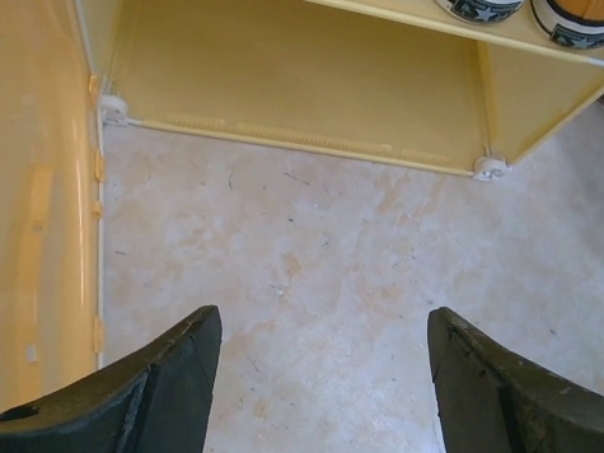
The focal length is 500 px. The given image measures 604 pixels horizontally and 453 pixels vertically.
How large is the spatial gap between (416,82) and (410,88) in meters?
0.012

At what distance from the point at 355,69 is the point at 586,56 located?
0.213 m

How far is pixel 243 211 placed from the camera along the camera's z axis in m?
0.400

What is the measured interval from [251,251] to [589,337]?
309mm

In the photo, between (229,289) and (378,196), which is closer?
(229,289)

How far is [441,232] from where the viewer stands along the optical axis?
43.5cm

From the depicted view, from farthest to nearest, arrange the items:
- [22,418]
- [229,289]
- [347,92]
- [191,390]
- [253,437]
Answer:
[347,92] > [229,289] > [253,437] > [191,390] > [22,418]

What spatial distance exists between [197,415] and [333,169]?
1.087 feet

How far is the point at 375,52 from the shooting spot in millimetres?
496

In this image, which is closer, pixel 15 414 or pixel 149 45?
pixel 15 414

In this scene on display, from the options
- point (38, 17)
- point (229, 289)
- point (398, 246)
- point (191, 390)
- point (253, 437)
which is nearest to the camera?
point (191, 390)

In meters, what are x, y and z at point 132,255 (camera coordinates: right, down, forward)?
(-0.123, 0.021, 0.366)

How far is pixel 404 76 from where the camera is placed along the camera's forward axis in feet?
1.614

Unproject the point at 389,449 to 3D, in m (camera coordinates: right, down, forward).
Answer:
(0.064, 0.163, 0.350)

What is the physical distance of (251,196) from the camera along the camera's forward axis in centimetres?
40.7

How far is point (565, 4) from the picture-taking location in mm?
299

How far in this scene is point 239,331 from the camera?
361mm

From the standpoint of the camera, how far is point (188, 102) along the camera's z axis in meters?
0.424

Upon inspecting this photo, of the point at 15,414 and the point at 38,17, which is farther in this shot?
the point at 38,17

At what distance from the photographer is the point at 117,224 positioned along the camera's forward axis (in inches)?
14.68

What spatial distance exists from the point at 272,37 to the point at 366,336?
0.943ft

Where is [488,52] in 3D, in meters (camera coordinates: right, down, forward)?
(0.187, -0.173, 0.497)

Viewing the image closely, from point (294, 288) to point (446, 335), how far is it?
10.40 inches
